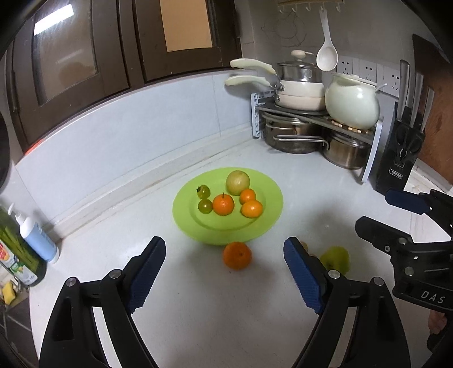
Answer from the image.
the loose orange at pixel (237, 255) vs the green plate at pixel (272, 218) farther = green plate
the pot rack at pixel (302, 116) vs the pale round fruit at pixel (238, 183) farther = pot rack
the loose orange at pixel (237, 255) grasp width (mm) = 42
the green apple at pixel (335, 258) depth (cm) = 18.8
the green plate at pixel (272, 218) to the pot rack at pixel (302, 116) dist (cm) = 29.2
